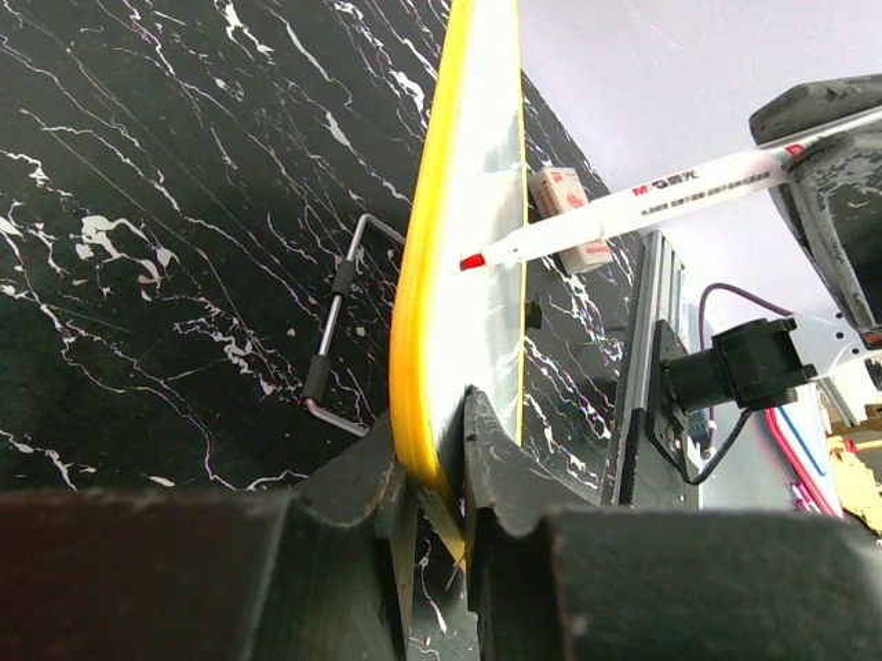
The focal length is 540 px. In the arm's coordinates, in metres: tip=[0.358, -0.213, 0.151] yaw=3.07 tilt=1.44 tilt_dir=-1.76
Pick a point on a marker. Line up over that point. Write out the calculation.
Marker: pixel (736, 175)
Where the gripper would land: (436, 405)
Gap right in the image ≈ 0.018 m
Gap up in the image ≈ 0.036 m
Image right, in the arm's axes = (cos(yaw), sin(yaw)) = (cos(3.07), sin(3.07)) = (-0.997, 0.072)
Image up, in the arm's axes = (-sin(yaw), cos(yaw)) = (-0.072, -0.997)
Move = gap right × image right + gap up × image up = 0.018 × (-0.997, 0.072) + 0.036 × (-0.072, -0.997) = (-0.021, -0.035) m
New position = tip + move = (0.358, -0.213) + (-0.021, -0.035) = (0.337, -0.248) m
Distance to move = √((-0.021)² + (-0.035)²) = 0.041 m
Lined up before moving (within 0.02 m)? 0.041 ≥ 0.02, so no
